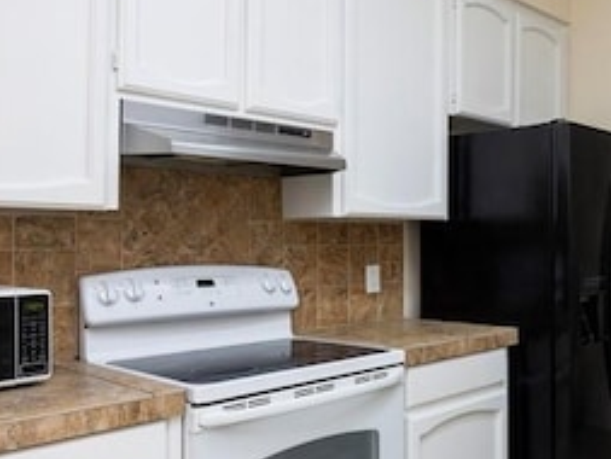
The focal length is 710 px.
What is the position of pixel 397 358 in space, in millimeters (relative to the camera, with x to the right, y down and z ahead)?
(281, 384, 2093)

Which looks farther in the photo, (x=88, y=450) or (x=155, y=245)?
(x=155, y=245)

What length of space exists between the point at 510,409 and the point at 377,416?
75cm

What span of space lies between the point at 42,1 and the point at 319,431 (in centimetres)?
123

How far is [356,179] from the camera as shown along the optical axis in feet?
7.83

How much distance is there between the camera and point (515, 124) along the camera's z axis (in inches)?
118

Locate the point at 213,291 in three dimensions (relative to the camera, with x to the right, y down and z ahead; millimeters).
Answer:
(-256, 191, 2289)

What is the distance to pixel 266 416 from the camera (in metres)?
1.76

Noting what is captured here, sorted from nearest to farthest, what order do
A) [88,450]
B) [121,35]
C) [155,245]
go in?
1. [88,450]
2. [121,35]
3. [155,245]

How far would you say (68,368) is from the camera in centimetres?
202

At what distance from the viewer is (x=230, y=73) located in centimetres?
210

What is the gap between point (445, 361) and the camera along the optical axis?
2.28 m

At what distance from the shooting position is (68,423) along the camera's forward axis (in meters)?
1.52

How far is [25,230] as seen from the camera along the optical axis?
2.09 m

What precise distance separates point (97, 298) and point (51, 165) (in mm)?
414

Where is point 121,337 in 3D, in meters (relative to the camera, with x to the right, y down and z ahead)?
(-0.48, 0.30, 2.14)

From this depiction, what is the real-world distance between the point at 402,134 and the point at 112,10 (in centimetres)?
103

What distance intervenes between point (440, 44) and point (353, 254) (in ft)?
2.85

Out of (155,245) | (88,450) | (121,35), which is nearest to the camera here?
(88,450)

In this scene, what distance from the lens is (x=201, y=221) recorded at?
240cm

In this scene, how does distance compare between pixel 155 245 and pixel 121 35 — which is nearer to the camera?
pixel 121 35

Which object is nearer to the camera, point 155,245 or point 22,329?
point 22,329

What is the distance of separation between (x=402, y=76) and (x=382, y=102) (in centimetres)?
15
